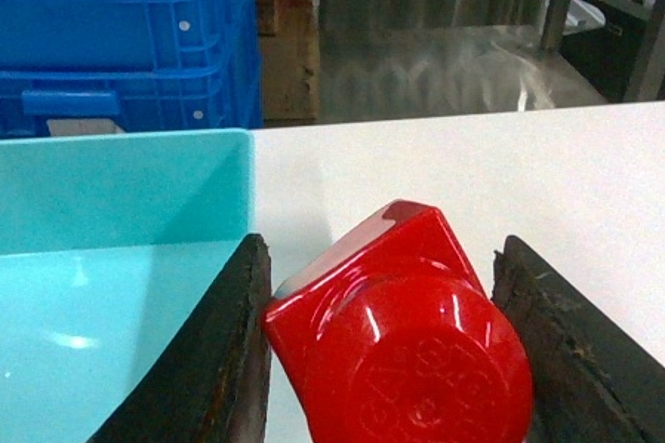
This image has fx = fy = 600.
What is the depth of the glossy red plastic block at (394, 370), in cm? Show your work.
Actual span: about 2.7 cm
Endpoints: (308, 424), (495, 308)
Apparent span = sqrt((495 - 308)^2 + (424 - 308)^2) = 220 px
Distance from the camera = focal length * actual span / apparent span = 600 * 2.7 / 220 = 7.4 cm
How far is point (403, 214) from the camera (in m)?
0.09
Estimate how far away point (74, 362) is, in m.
0.38
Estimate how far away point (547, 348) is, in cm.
7.6
